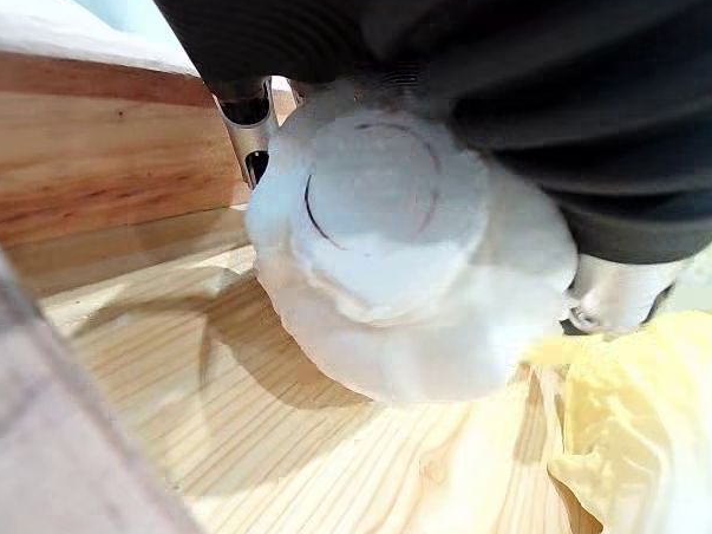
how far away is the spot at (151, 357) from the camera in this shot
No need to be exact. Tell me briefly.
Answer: Roughly 0.11m.
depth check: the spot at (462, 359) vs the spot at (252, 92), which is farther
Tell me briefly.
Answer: Farther: the spot at (252, 92)
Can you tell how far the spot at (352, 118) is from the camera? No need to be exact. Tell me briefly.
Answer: The camera is 0.08m from the spot at (352, 118).
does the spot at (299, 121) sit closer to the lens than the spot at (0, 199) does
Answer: Yep
